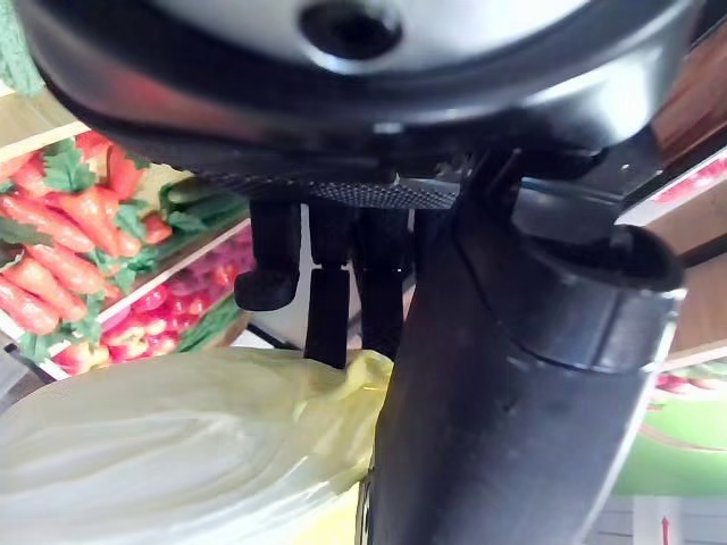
[request] How much distance separates the camera from the cabbage @ <170, 453>? Answer in mm. Answer in JSON.
[reply] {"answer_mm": 81}
[request] Give me the depth of the spot at <558, 362>. Answer in mm. Answer in JSON.
[reply] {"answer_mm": 42}
[request] Taking 200 mm as the threshold, is the spot at <242, 512> beyond it from the camera? Answer in JSON.
[reply] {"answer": false}
[request] Camera distance of the spot at <161, 475>? Answer in mm. Answer in JSON.
[reply] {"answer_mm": 79}
[request] How far are the spot at <161, 475> and the cabbage @ <170, 453> from each other? Answer in mm. Answer in JSON.
[reply] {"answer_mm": 5}
[request] Please report how much more distance separates the camera from the spot at <258, 242> than from the spot at <209, 427>. Answer in mm. Answer in JSON.
[reply] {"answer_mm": 39}
[request] Estimate the camera's range to the spot at <190, 459>. Answer in mm. Answer in JSON.
[reply] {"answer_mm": 82}
